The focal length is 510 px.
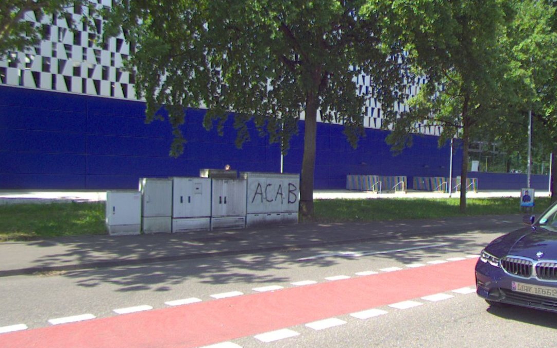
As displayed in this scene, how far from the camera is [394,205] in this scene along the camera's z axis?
24653mm

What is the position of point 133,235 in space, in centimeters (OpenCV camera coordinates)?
(-365, 150, 1317)

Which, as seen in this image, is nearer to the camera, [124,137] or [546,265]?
[546,265]

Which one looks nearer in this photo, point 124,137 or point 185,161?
point 124,137

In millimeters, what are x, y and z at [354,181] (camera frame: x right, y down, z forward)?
(5794, 539, 38456)

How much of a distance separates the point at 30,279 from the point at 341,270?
201 inches

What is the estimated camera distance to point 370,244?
1300 cm

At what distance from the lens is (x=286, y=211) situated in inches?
643

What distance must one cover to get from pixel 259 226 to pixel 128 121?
15475mm

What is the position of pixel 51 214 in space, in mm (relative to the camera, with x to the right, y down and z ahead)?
(-6880, 1201, 15961)

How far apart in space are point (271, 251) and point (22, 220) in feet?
24.4

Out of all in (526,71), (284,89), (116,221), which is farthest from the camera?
(526,71)

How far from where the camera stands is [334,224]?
1647 centimetres

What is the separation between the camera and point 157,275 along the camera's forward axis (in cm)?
861

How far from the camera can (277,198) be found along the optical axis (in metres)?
16.1

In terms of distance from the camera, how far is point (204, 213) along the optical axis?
47.6 ft

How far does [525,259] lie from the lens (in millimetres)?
5364

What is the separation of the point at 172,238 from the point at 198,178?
2.13 meters

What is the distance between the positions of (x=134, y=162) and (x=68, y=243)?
1732 cm

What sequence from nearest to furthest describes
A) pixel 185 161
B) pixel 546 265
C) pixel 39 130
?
pixel 546 265 → pixel 39 130 → pixel 185 161

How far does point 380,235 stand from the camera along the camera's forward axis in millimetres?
14444

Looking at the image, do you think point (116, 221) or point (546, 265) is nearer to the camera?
point (546, 265)

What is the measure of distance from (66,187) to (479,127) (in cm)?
2069
